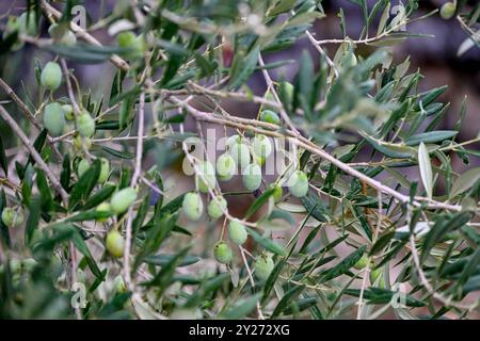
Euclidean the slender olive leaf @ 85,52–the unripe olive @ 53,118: 7 cm
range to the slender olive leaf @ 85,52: 66 cm
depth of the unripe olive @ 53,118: 71 cm
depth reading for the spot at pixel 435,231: 70 cm
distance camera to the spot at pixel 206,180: 69 cm
